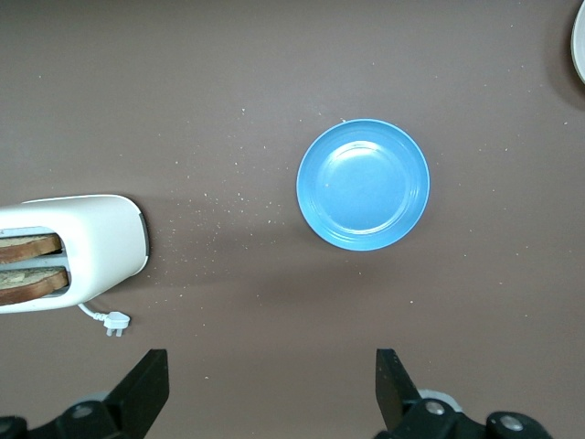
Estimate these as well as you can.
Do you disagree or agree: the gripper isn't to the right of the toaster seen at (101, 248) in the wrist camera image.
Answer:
Disagree.
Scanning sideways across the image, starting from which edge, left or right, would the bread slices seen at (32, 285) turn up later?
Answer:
Right.
